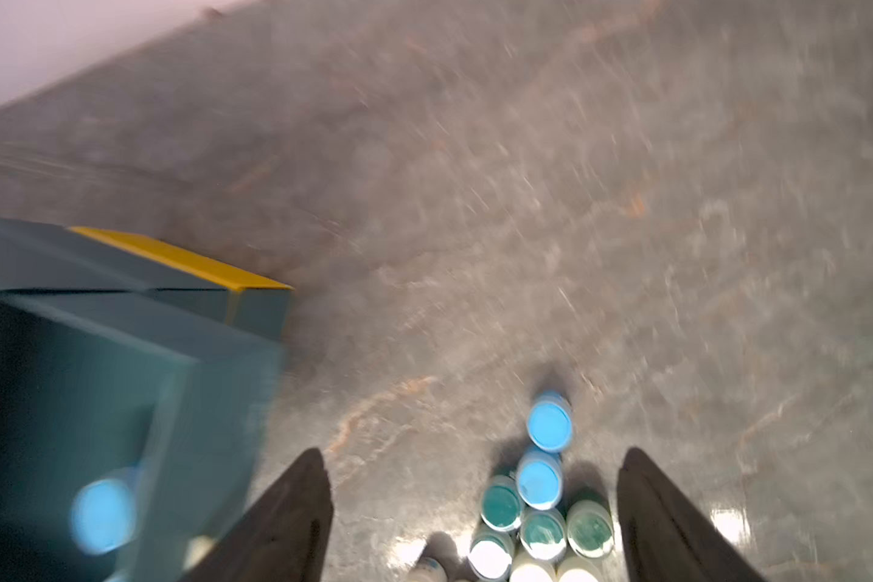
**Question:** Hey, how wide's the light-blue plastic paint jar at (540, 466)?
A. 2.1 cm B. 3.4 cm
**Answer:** B.

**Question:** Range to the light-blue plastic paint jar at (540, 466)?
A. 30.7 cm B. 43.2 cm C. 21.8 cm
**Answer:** A.

